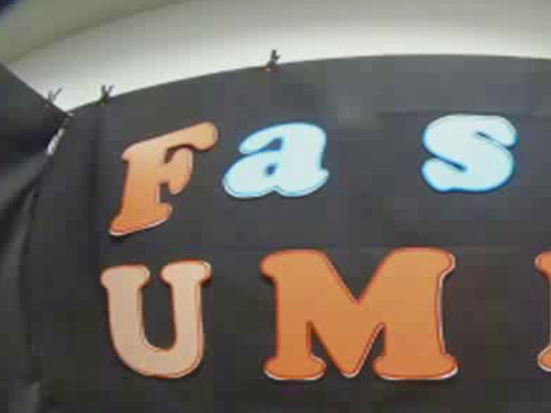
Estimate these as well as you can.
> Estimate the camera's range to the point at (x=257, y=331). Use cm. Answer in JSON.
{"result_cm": 86.5}
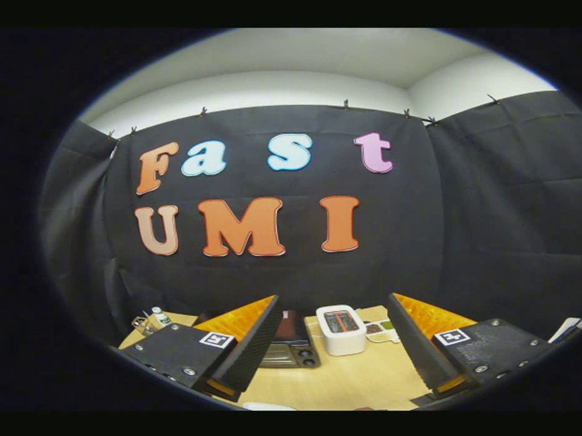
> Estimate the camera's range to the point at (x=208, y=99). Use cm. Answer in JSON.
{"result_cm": 93.9}
